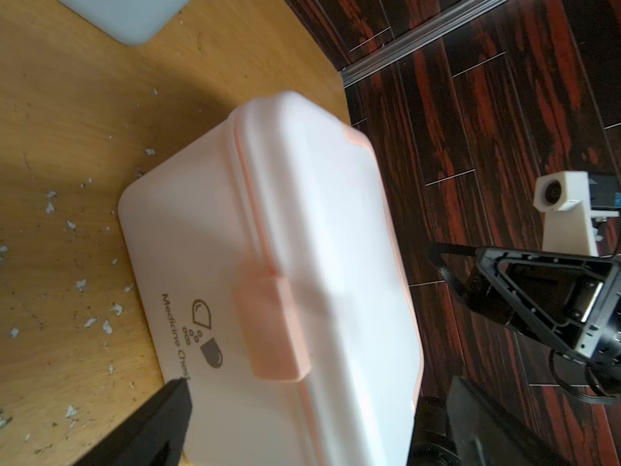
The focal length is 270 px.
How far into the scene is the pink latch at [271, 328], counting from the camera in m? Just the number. 0.130
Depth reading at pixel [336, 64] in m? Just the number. 0.752
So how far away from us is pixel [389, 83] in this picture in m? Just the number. 0.749
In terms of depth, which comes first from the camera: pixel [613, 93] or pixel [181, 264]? pixel [181, 264]
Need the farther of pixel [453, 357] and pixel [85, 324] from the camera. pixel [453, 357]
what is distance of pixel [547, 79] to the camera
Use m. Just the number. 0.568
